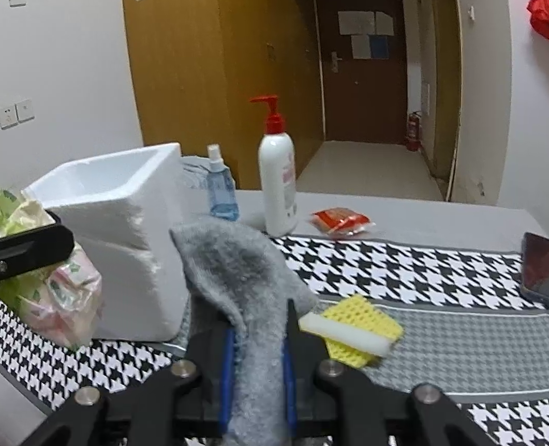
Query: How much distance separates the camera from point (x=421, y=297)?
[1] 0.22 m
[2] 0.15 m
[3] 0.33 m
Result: 3
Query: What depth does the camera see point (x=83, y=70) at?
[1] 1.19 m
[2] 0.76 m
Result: 1
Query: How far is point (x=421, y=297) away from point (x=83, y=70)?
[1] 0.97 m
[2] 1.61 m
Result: 2
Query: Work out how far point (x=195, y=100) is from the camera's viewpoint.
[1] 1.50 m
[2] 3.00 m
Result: 1
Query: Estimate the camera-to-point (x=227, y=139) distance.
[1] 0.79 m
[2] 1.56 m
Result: 2
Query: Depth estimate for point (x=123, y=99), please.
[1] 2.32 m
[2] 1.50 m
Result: 2
